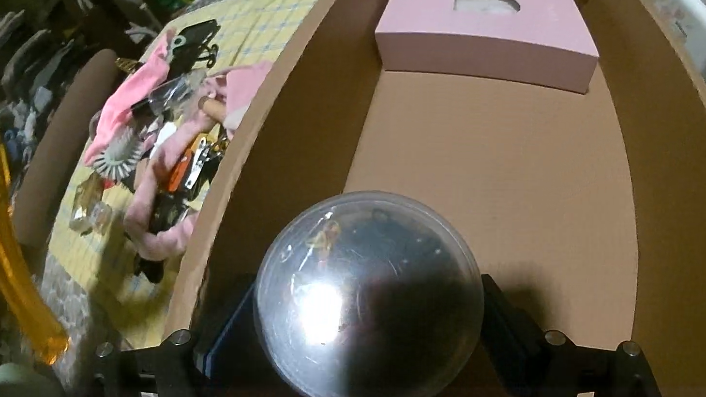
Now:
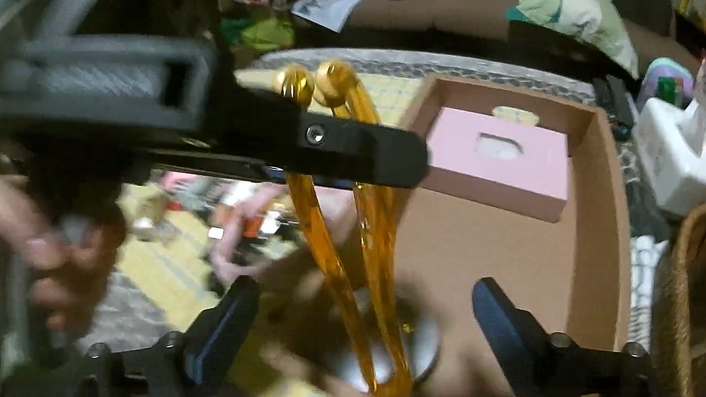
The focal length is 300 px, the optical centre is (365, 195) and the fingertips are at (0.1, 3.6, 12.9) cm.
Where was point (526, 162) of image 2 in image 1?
[529, 17]
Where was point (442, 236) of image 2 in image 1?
[432, 128]
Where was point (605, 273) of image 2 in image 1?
[683, 147]
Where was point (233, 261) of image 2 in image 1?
[152, 228]
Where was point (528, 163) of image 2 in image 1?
[532, 18]
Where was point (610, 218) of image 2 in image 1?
[670, 73]
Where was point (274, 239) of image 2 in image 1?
[201, 186]
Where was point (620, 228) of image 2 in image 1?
[694, 79]
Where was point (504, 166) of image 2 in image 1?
[502, 21]
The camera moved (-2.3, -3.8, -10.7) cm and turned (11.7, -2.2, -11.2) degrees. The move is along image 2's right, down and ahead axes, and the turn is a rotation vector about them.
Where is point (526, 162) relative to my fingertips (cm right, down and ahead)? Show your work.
Same point in image 1: (529, 17)
Lens distortion: too large to triangulate
Depth: about 30.3 cm
Right of the camera: about 18.3 cm
Down from the camera: about -3.7 cm
From the fingertips = (right, down, depth) - fingertips = (18.3, -3.7, 30.3) - (0.1, 3.6, 12.9) = (18.2, -7.3, 17.4) cm
Between the fingers? no
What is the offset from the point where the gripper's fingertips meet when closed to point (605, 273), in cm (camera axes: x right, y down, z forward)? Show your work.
Same point in image 1: (683, 147)
Lens distortion: too large to triangulate
Depth: about 19.2 cm
Right of the camera: about 20.9 cm
Down from the camera: about 6.8 cm
From the fingertips = (right, down, depth) - fingertips = (20.9, 6.8, 19.2) - (0.1, 3.6, 12.9) = (20.8, 3.2, 6.3) cm
Between the fingers? no
